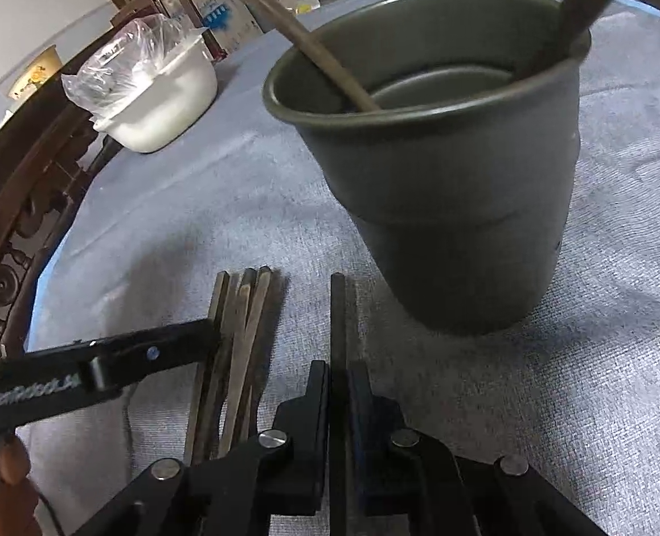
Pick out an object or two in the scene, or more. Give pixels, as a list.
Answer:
- grey cloth (643, 276)
- dark cup (444, 172)

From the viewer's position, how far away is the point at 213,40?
1181mm

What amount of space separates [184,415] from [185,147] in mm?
287

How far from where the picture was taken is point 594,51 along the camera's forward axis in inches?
6.85

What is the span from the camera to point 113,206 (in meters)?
0.352

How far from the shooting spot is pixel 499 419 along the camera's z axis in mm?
100

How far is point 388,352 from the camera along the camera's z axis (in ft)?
0.432

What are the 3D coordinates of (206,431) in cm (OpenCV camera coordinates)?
(-5.6, 7.3, 13.8)

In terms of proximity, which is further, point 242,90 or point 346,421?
point 242,90

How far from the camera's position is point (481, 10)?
75 mm

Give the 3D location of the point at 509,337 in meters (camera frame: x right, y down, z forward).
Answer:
(0.066, 0.025, 0.114)

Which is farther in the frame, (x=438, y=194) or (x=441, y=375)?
(x=441, y=375)

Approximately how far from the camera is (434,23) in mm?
87

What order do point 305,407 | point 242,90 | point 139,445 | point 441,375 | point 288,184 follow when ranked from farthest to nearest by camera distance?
1. point 242,90
2. point 288,184
3. point 139,445
4. point 441,375
5. point 305,407

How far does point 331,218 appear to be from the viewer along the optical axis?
0.184 meters

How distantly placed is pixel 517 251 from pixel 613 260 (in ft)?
0.211

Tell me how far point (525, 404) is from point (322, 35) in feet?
0.449
